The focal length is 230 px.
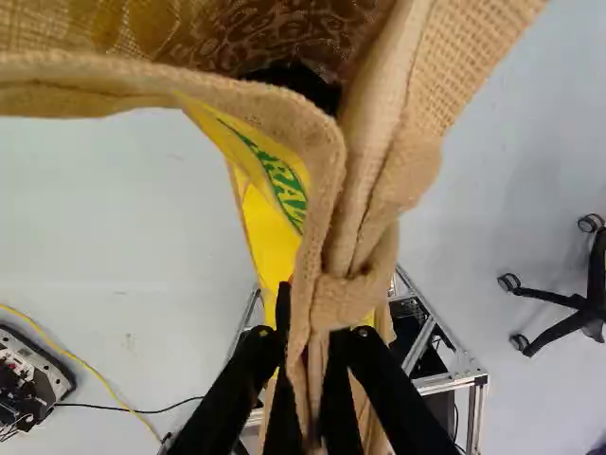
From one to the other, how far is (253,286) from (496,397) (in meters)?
1.476

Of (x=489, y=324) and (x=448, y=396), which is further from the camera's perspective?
(x=489, y=324)

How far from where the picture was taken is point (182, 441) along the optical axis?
0.080 metres

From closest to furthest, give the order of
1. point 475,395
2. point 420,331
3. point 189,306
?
point 475,395
point 420,331
point 189,306

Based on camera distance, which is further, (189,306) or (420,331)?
(189,306)

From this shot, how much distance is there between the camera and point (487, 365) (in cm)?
113.7

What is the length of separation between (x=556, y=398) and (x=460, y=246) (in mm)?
1286

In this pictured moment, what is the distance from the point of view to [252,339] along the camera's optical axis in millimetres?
120

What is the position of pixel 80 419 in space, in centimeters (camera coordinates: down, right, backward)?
(106.8, -133.4, -125.7)

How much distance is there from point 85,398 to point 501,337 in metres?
2.185

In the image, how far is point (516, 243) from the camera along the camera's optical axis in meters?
0.901

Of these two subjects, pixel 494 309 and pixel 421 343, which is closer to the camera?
pixel 421 343

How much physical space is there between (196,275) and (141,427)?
1131mm

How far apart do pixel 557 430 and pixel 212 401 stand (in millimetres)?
2422

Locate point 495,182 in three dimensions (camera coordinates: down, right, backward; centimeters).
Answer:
(-19.4, 67.0, -81.5)

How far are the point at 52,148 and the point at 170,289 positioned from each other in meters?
0.633

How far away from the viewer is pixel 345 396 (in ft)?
0.309

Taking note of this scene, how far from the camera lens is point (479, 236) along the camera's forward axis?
890mm

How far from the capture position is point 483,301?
3.290ft

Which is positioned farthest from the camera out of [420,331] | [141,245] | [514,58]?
[141,245]

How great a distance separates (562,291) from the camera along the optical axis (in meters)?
0.988

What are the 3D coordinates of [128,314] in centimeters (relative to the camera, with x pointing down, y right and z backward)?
(34.5, -80.4, -99.7)

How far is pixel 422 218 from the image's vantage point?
0.869 metres
